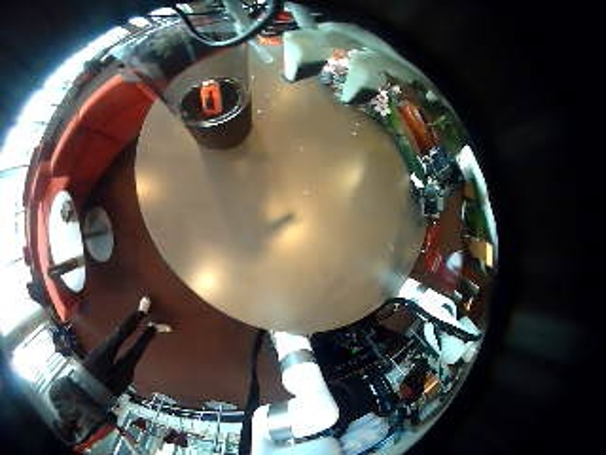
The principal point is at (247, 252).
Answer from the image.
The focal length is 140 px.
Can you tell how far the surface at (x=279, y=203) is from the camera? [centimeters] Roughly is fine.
Somewhere near 26 cm.

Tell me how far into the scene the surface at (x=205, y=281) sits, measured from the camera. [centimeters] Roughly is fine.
Depth: 30 cm.

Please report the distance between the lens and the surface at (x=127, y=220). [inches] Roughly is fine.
It's about 40 in away.

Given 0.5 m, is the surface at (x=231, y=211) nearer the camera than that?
Yep

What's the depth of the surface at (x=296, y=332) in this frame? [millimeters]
It's roughly 335 mm from the lens.

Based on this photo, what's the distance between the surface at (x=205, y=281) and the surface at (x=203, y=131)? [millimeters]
That's roughly 283 mm.

